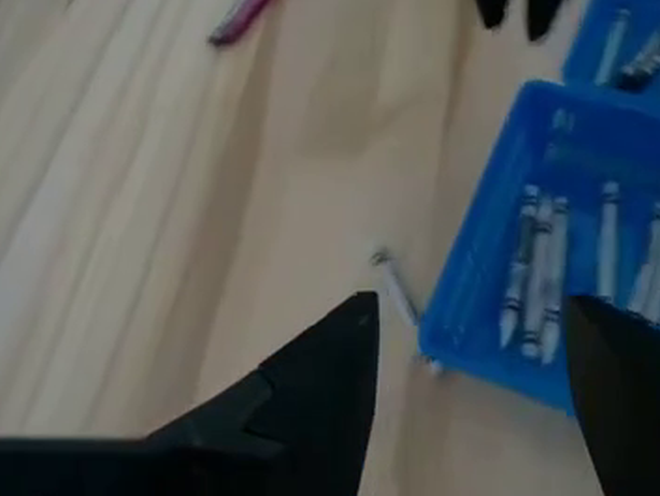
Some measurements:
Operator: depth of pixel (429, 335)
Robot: ~256 mm.
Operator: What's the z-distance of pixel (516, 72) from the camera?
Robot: ~369 mm.
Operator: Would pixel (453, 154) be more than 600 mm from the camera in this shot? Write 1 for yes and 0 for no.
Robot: 0
